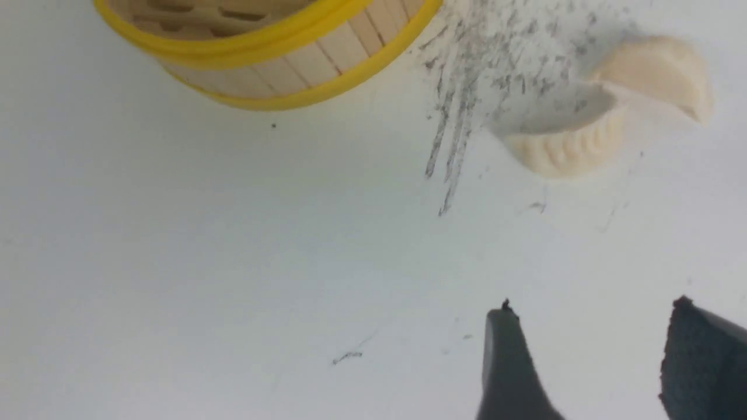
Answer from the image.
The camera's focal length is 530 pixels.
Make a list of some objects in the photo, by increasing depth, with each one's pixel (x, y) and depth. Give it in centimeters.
1. white dumpling: [666, 69]; 24.2 cm
2. white dumpling: [580, 149]; 24.4 cm
3. yellow bamboo steamer basket: [260, 55]; 26.3 cm

